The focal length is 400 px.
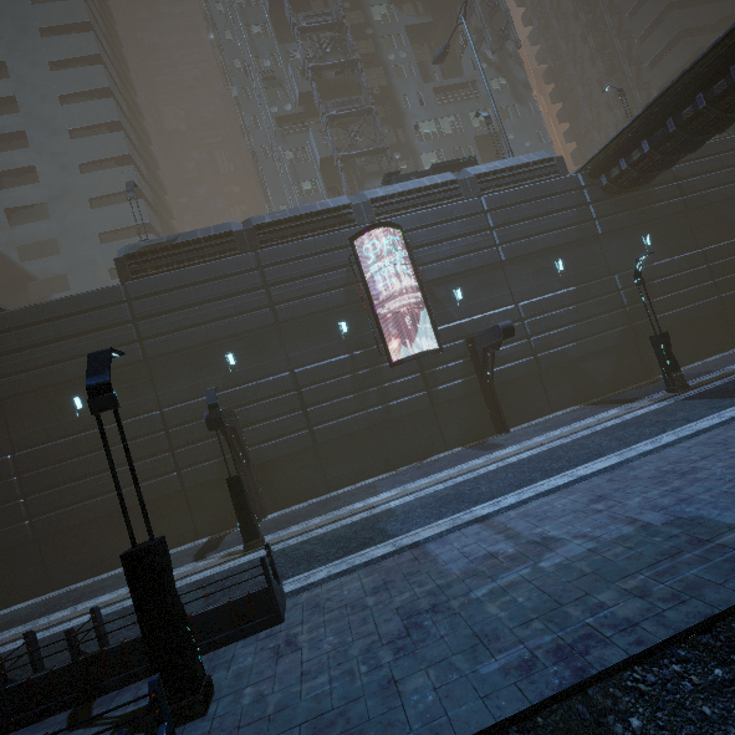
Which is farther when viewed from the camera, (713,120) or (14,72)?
(14,72)

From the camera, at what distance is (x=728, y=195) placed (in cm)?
2368

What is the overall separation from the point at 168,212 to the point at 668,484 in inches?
1897

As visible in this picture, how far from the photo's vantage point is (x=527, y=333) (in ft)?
68.0

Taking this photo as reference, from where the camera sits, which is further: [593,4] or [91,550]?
[593,4]

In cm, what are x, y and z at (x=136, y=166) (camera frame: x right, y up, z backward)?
(-1981, 1719, -3451)

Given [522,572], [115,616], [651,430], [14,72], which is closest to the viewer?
[522,572]

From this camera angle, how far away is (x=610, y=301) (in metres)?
21.6

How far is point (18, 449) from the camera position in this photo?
1668 cm

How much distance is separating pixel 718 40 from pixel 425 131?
25740 mm

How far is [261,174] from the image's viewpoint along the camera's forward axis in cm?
4063

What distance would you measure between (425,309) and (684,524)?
14.3 m

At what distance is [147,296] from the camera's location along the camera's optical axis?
18151 mm

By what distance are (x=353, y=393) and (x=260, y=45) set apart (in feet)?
116

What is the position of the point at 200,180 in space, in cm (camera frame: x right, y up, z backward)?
(-2748, 3063, -6640)

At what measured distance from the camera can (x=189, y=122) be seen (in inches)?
2676

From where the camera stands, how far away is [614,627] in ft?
15.6

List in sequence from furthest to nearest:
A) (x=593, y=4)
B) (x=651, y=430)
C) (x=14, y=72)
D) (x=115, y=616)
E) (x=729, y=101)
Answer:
1. (x=593, y=4)
2. (x=14, y=72)
3. (x=729, y=101)
4. (x=651, y=430)
5. (x=115, y=616)

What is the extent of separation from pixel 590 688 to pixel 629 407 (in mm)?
14962

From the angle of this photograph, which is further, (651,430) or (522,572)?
(651,430)

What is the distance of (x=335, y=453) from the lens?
731 inches

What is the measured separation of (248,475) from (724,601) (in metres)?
15.7

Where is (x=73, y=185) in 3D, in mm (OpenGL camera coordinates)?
(-23360, 14397, -31999)
